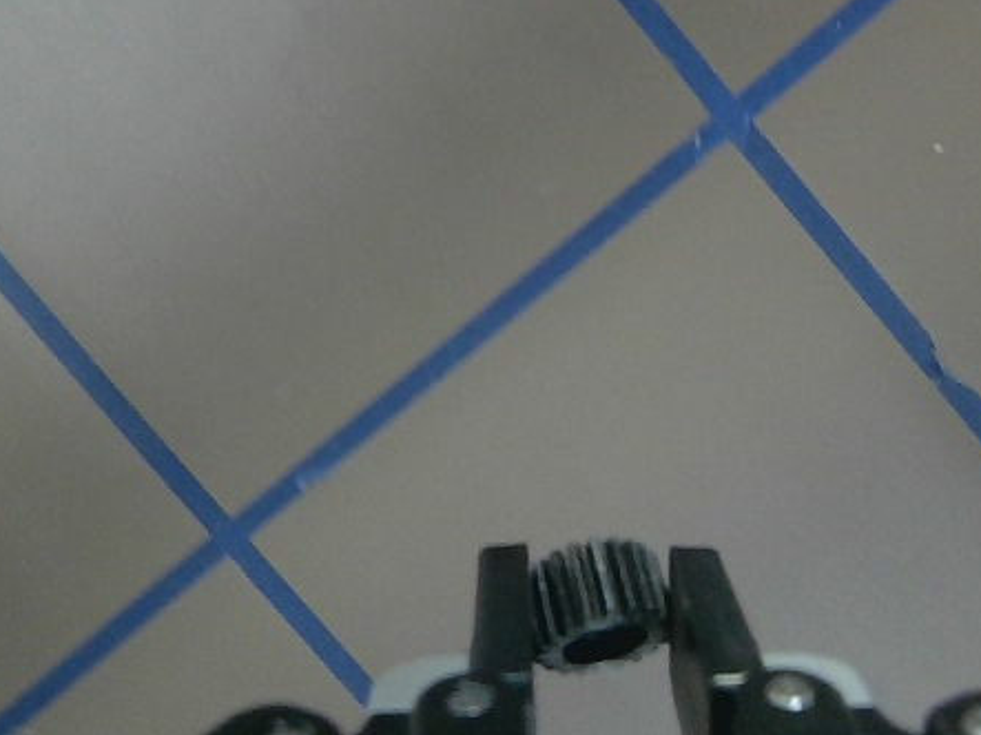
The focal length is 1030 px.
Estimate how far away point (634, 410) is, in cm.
37.3
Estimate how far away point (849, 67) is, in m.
0.355
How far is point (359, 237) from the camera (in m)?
0.373
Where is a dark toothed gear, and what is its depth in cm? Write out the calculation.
Position in the image: (599, 589)
Edge pixels: (534, 609), (665, 597)
Size in pixels = √((665 - 534)² + (609 - 597)²) = 132 px
Physical size ≈ 1.8 cm
Depth = focal length · physical size / size in pixels = 1030 · 1.8 / 132 = 14.0 cm
